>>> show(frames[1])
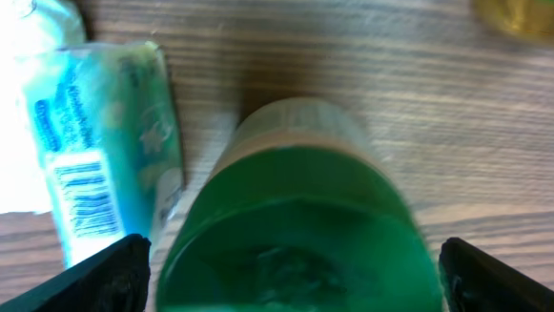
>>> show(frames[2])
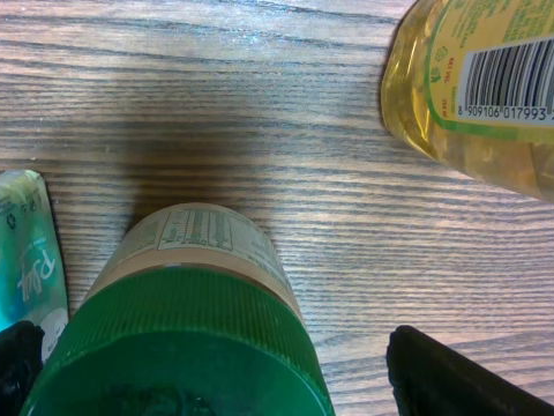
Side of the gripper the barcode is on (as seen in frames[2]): right
